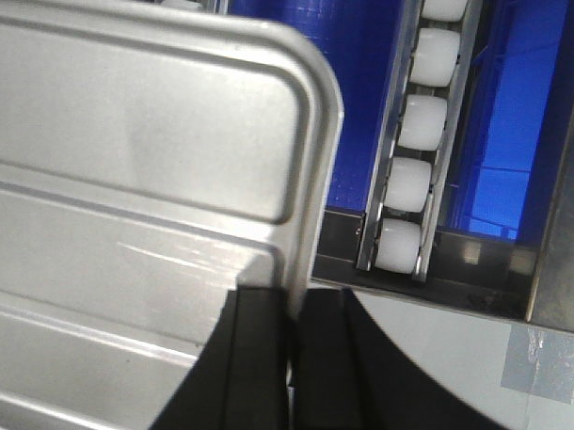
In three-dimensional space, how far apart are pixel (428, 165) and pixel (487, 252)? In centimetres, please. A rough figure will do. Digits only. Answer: 6
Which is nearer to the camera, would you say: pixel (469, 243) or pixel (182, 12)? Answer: pixel (182, 12)
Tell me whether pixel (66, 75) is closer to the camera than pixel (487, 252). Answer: Yes
